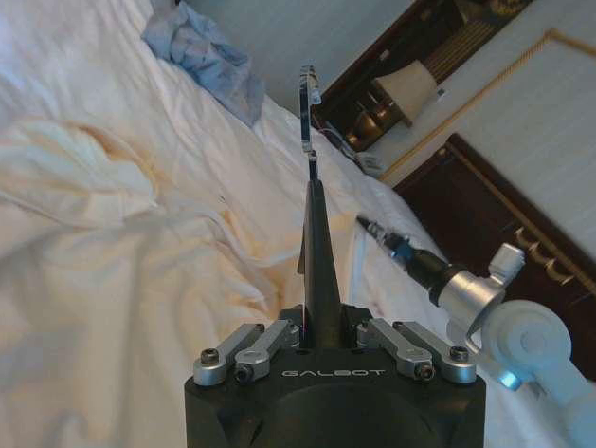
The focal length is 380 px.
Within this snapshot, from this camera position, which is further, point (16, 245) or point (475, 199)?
point (475, 199)

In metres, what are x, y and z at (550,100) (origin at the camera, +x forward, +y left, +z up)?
(2.113, -1.442, 0.707)

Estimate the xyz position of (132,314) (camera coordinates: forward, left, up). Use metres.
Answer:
(0.404, 0.180, -0.099)

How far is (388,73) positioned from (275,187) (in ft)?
10.280

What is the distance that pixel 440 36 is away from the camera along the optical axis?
136.62 inches

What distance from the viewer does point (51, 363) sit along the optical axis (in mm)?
306

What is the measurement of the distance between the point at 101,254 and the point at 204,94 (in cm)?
75.5

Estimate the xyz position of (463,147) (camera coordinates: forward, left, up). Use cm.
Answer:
(230.8, -103.1, 47.3)

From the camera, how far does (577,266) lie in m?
1.618

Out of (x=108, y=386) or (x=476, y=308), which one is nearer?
(x=108, y=386)

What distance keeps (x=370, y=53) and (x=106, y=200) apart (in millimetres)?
3713

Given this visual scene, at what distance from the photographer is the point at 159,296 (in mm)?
451

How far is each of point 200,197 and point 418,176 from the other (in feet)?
6.749

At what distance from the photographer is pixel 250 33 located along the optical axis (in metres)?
3.366

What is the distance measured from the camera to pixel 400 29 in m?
3.544

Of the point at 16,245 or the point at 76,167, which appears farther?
the point at 76,167

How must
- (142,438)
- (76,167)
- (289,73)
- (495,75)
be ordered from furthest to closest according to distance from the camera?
1. (289,73)
2. (495,75)
3. (76,167)
4. (142,438)

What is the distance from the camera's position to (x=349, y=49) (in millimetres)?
3667

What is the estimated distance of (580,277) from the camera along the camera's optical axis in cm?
159.5

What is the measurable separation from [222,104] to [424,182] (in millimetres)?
1659

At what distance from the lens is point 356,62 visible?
3.708 meters

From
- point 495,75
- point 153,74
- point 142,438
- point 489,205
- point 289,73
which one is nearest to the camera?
point 142,438

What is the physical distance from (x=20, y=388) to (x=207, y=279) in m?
0.278
